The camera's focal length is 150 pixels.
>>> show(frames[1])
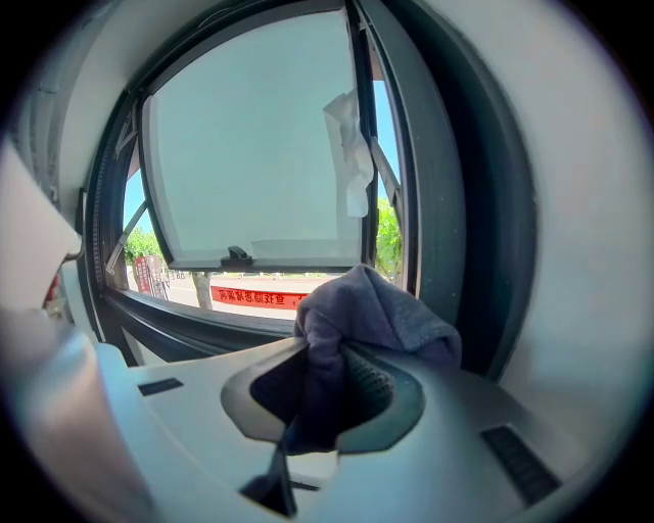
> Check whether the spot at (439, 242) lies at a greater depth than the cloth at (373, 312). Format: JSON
{"result": false}
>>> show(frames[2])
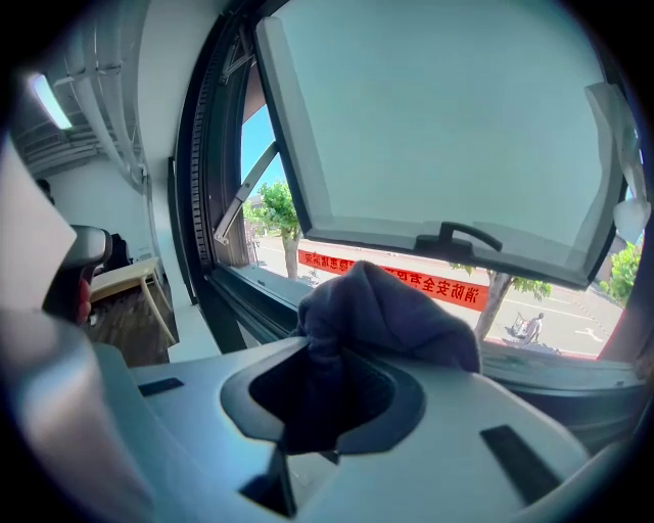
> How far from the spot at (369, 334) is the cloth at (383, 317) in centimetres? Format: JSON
{"result_cm": 1.4}
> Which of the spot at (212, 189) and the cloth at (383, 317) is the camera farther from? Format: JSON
{"result": "spot at (212, 189)"}
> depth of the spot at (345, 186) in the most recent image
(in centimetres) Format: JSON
{"result_cm": 37.1}
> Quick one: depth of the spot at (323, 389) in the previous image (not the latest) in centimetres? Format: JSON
{"result_cm": 8.8}
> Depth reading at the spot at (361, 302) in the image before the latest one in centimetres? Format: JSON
{"result_cm": 9.2}
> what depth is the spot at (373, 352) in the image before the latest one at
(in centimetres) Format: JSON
{"result_cm": 7.6}
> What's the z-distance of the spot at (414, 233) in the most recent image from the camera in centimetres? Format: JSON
{"result_cm": 33.4}
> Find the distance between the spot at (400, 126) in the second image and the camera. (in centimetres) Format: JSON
{"result_cm": 22.8}
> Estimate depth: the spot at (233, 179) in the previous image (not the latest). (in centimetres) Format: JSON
{"result_cm": 36.2}
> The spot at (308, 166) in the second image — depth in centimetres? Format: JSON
{"result_cm": 39.1}
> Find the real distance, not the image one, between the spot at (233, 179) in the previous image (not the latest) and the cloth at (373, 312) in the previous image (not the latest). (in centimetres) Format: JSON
{"result_cm": 47.7}
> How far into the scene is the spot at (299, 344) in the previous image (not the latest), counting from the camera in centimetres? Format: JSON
{"result_cm": 8.6}
